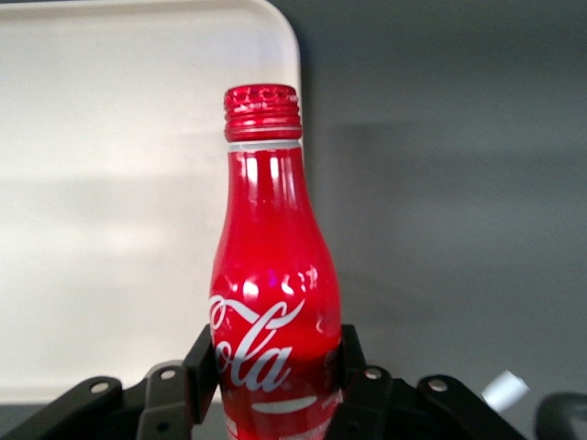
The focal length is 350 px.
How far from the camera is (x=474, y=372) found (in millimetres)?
262

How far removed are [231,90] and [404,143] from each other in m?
0.141

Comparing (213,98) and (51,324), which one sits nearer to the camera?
(213,98)

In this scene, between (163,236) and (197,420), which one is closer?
(197,420)

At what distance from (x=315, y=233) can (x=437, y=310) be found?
16.5 centimetres

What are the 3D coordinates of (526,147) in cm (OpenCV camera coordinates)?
(14.8, -4.8, 22.7)

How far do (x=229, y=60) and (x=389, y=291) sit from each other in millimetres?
184

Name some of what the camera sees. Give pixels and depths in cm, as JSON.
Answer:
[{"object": "coke bottle", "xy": [269, 285], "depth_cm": 11.7}]

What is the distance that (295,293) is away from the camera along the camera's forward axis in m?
0.118

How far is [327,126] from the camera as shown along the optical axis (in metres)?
0.226

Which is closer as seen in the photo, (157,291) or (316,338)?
(316,338)

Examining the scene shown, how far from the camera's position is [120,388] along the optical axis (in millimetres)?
106

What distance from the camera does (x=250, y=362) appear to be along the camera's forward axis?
0.121m

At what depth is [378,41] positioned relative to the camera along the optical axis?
0.706ft

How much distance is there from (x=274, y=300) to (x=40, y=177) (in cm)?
20.6

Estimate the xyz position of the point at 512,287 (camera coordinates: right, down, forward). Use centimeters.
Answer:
(15.1, 4.7, 24.7)

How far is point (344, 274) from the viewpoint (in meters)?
0.247

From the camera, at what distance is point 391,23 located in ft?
0.697
